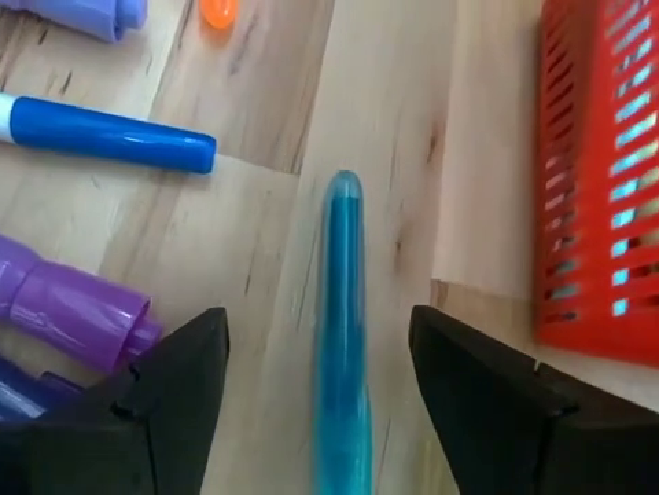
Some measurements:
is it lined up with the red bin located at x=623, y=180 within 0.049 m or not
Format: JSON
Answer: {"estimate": false}
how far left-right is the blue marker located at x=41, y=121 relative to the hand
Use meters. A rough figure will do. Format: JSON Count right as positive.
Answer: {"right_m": -0.06}
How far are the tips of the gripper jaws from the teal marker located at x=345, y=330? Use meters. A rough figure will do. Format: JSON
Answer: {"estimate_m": 0.01}
